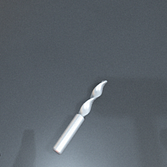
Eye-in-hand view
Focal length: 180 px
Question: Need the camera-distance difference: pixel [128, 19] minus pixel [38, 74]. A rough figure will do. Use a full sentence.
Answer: Measured from the camera, pixel [128, 19] sits behind pixel [38, 74] by 7 cm.

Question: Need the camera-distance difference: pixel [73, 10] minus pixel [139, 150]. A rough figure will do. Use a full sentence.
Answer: Measured from the camera, pixel [73, 10] sits behind pixel [139, 150] by 10 cm.

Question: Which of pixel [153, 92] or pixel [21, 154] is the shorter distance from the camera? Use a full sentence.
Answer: Looking at pixel [153, 92] and pixel [21, 154], what sits nearer the lens is pixel [21, 154].

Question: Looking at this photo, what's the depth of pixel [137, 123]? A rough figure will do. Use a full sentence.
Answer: From where the picture was taken, pixel [137, 123] is about 18 cm away.

